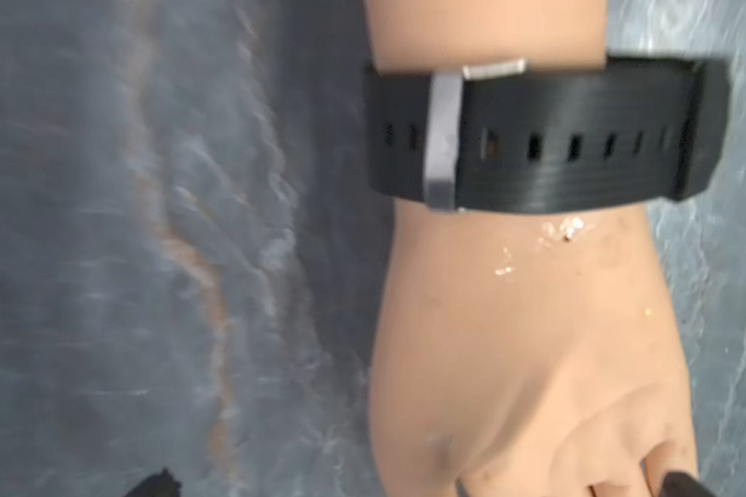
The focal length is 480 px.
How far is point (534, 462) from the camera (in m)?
0.121
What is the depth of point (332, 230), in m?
0.148
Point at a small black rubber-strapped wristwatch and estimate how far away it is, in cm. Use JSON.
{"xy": [500, 138], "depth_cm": 8.7}
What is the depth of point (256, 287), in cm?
15.1
